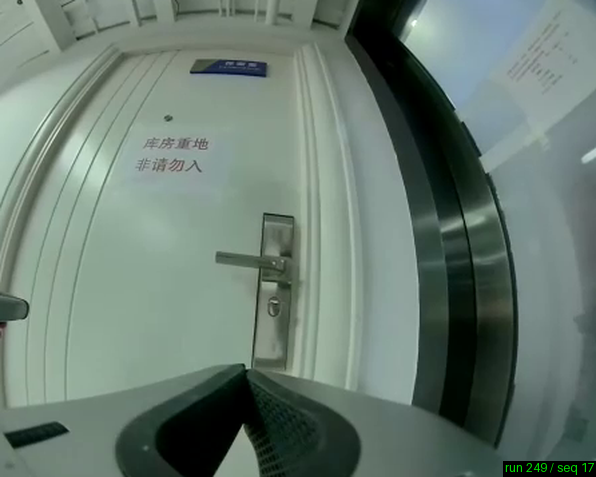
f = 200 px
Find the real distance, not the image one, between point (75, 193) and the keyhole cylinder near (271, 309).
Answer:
61.2 centimetres
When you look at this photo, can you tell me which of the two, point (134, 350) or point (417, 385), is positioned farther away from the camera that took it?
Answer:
point (417, 385)
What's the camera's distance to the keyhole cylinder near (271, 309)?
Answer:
38.5 centimetres
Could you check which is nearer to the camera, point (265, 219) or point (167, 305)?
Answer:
point (167, 305)
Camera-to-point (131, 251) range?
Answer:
34.5 centimetres
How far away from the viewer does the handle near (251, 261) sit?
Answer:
34.9 centimetres
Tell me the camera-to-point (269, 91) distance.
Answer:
65.8 centimetres
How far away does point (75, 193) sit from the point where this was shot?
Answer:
34.3 centimetres
